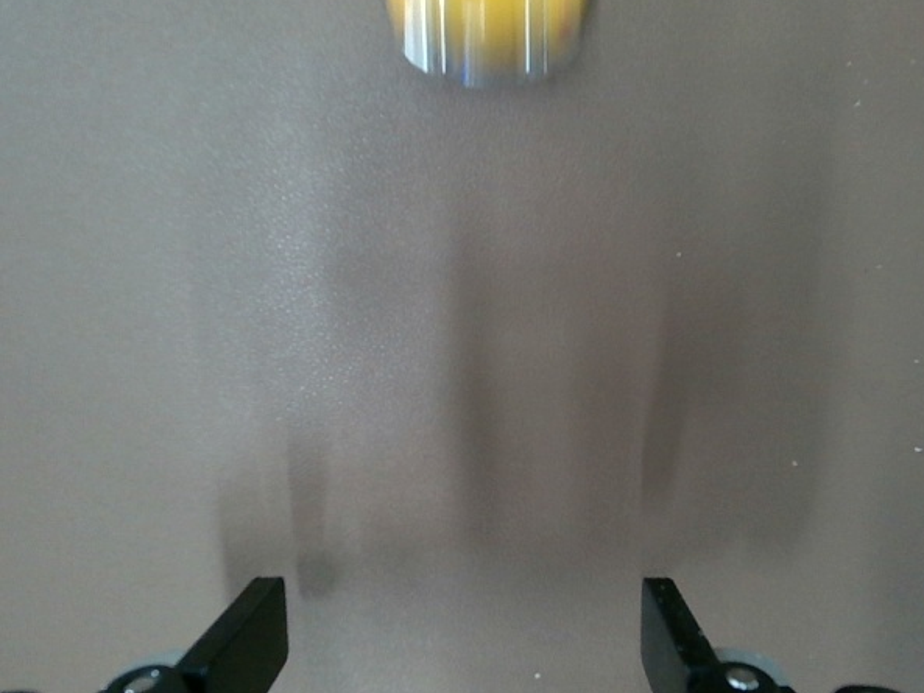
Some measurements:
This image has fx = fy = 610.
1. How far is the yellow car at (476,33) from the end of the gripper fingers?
~140 millimetres
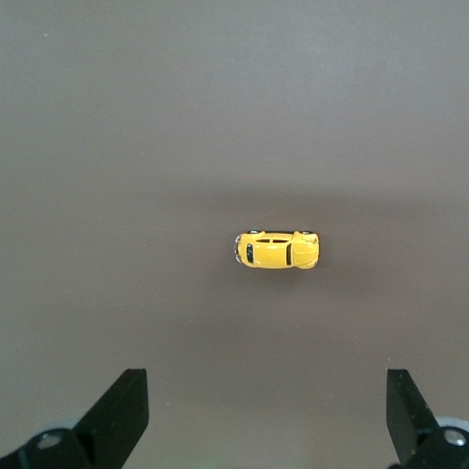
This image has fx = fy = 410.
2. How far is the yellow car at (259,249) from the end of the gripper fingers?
~353 millimetres
